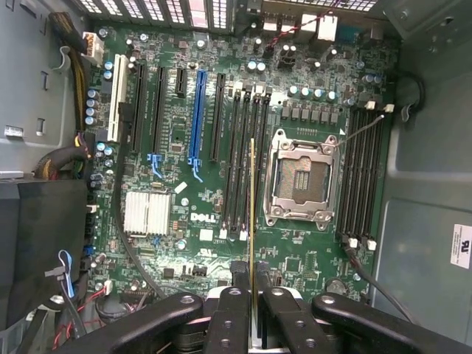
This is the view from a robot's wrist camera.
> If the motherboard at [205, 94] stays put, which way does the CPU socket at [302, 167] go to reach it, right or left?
left
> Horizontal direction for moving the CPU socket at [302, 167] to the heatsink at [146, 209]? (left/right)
left
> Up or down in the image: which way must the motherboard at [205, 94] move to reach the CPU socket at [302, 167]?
down
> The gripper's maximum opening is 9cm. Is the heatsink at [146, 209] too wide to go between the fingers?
no
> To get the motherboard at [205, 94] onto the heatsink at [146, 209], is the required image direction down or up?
down
